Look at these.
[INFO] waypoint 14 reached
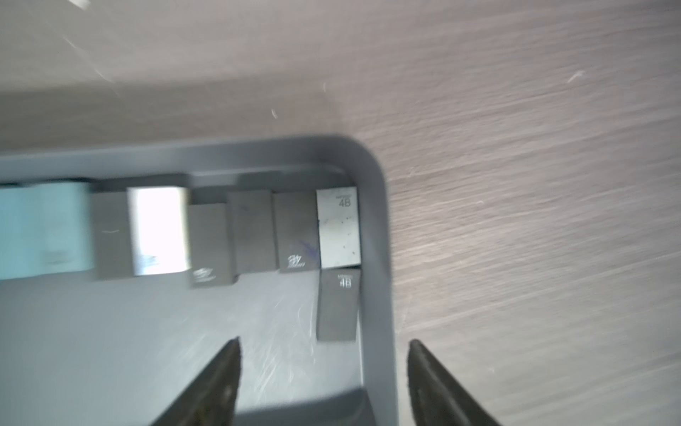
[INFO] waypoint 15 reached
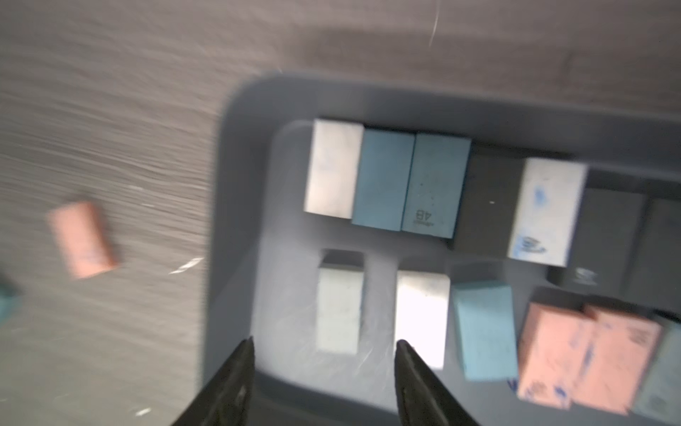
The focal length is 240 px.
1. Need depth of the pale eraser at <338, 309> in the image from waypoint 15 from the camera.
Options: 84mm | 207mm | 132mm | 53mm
132mm
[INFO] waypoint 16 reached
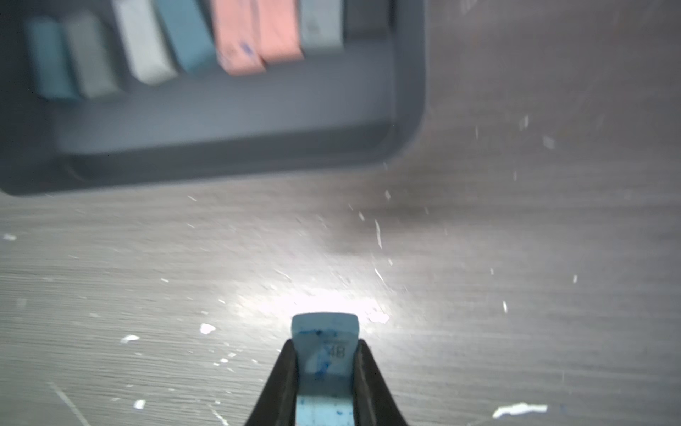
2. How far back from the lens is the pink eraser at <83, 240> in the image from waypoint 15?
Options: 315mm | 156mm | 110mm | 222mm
156mm
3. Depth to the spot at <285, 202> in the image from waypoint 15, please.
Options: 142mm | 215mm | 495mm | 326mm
142mm
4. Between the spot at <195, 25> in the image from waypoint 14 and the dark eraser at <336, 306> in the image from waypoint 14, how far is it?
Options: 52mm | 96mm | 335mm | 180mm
180mm
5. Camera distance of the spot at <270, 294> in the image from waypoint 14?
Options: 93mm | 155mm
155mm
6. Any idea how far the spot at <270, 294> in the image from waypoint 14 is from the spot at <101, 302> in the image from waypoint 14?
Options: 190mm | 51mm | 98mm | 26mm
98mm
